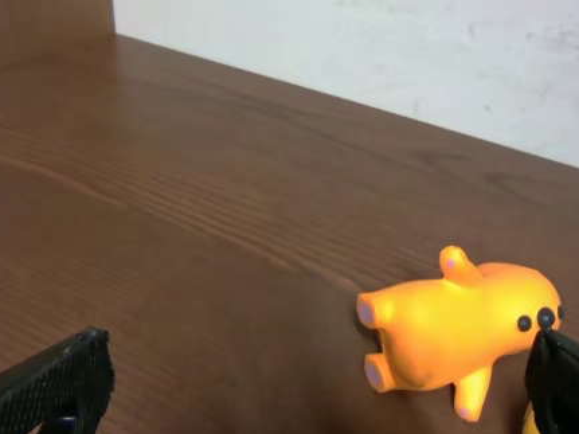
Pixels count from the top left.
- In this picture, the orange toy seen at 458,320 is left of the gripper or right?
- Right
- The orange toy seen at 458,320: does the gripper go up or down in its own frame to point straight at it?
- Down
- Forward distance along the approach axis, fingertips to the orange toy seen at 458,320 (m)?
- 0.120 meters
